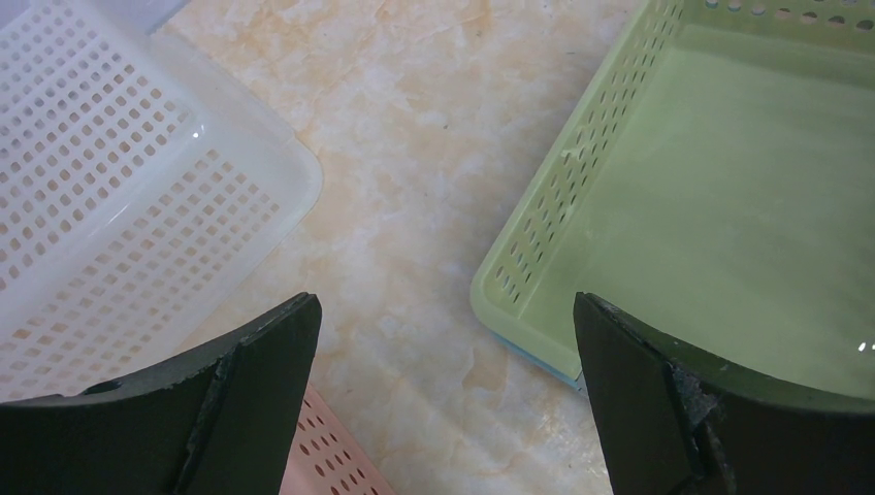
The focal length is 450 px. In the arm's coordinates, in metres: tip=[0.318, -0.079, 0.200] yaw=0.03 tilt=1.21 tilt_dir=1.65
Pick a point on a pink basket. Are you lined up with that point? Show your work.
Pink basket: at (329, 468)
Spot straight below the gripper: (479, 357)
Offset right in the image: about -0.086 m
Offset up in the image: about -0.067 m
Image right, in the arm's axes = (cos(yaw), sin(yaw)) = (cos(0.03), sin(0.03)) = (1.000, 0.030)
Image up, in the arm's axes = (-sin(yaw), cos(yaw)) = (-0.030, 1.000)
Move = offset right * image right + offset up * image up = -0.086 * (1.000, 0.030) + (-0.067) * (-0.030, 1.000) = (-0.084, -0.070) m
Goal = tip + move = (0.318, -0.079) + (-0.084, -0.070) = (0.234, -0.149) m
Distance to move = sqrt((-0.084)^2 + (-0.070)^2) = 0.109 m
Lined up (within 0.02 m)? 0.109 >= 0.02, so no
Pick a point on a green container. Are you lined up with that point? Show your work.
Green container: at (693, 213)
Spot straight below the gripper: (479, 357)
Offset right in the image: about 0.162 m
Offset up in the image: about 0.100 m
Image right, in the arm's axes = (cos(yaw), sin(yaw)) = (cos(0.03), sin(0.03)) = (1.000, 0.030)
Image up, in the arm's axes = (-sin(yaw), cos(yaw)) = (-0.030, 1.000)
Move = offset right * image right + offset up * image up = 0.162 * (1.000, 0.030) + 0.100 * (-0.030, 1.000) = (0.159, 0.105) m
Goal = tip + move = (0.318, -0.079) + (0.159, 0.105) = (0.477, 0.026) m
Distance to move = sqrt(0.159^2 + 0.105^2) = 0.191 m
Lined up (within 0.02 m)? 0.191 >= 0.02, so no
